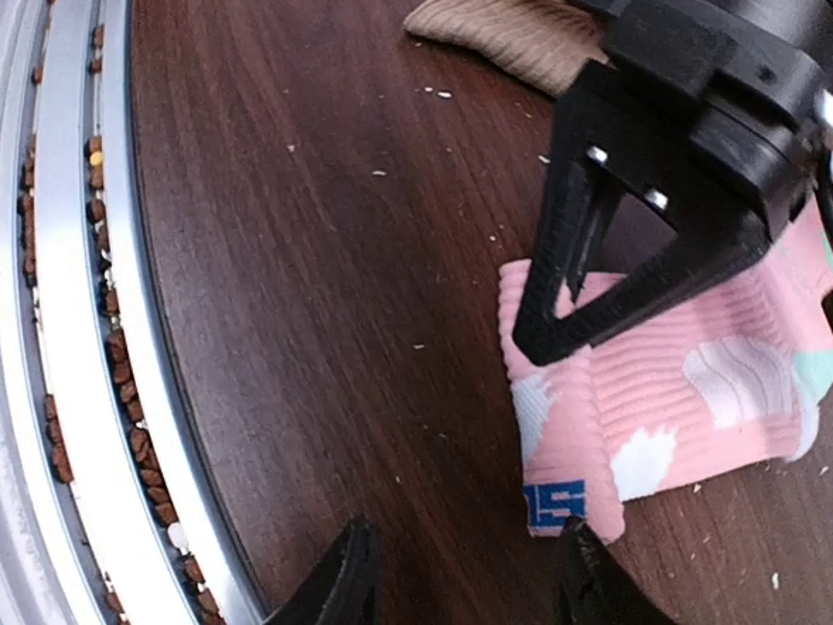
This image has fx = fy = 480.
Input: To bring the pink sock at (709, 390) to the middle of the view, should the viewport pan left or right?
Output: right
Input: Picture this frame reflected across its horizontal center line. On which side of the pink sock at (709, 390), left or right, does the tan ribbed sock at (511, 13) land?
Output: left
